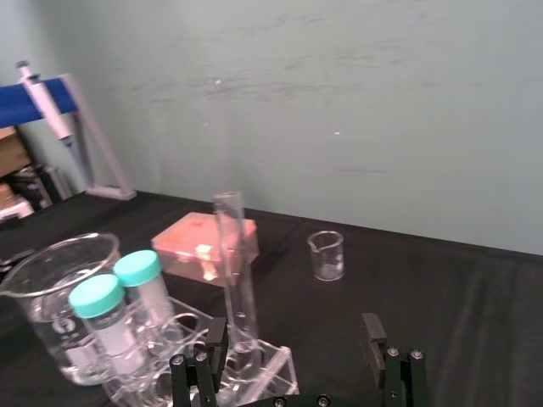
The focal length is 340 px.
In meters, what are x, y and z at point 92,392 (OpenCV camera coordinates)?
(-0.172, 0.173, 0.312)

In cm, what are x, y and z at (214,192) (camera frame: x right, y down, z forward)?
(-19.7, -5.5, 109.0)

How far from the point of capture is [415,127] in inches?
26.05

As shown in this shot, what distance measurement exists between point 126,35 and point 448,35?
85.9cm

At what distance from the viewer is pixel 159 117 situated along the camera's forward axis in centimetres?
106.1

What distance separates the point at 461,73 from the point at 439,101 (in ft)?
0.189

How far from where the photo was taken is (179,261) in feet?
1.435

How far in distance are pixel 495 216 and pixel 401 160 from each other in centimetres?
21.1

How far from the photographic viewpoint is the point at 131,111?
1123 millimetres

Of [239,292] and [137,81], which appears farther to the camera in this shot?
[137,81]

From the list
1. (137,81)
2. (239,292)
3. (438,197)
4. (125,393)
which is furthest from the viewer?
(137,81)

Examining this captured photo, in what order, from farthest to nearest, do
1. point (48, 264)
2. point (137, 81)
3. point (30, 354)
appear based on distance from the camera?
point (137, 81), point (30, 354), point (48, 264)

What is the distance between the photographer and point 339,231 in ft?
1.638

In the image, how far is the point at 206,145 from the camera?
1.005 m

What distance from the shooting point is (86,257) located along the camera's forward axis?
343 mm

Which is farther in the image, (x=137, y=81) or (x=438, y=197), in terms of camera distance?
(x=137, y=81)

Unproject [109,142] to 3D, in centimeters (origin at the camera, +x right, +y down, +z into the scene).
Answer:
(-63.5, -25.7, 127.7)

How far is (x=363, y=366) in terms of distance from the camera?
29.6 centimetres

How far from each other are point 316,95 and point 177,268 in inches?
19.49

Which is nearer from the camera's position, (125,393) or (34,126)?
(125,393)

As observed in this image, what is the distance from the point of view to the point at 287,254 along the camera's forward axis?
0.467 meters

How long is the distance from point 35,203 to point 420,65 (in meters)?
1.792

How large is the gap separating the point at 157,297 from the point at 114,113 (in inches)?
43.01
